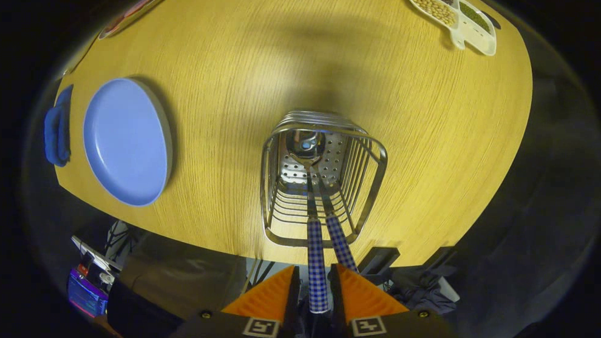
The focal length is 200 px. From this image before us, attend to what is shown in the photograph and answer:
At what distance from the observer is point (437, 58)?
0.16m

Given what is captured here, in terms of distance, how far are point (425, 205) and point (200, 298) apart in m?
0.48

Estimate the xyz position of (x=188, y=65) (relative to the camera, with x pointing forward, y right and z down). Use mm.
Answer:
(171, -130, -140)

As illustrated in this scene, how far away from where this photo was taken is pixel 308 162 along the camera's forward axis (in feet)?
0.70

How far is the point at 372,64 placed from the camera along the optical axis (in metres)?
0.17

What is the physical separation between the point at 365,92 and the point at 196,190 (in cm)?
25.2

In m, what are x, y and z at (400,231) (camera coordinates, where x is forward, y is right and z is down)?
(0.289, 0.169, 0.118)

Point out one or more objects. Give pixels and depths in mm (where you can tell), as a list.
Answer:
- fork (340,243): 134 mm
- wire cutlery holder (320,181)
- blue plate (124,142)
- spoon (317,267)
- blue cloth (56,126)

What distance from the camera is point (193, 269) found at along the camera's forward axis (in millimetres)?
351

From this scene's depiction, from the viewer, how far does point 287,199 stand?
257 mm

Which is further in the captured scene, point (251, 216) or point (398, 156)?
point (251, 216)

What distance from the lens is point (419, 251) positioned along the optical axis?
326mm

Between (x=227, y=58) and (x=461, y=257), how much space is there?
93.7 cm

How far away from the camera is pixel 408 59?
165mm

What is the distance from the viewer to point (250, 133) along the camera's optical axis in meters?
0.21

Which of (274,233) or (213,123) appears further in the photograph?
(274,233)

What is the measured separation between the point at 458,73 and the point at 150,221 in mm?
549

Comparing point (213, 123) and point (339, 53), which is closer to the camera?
point (339, 53)
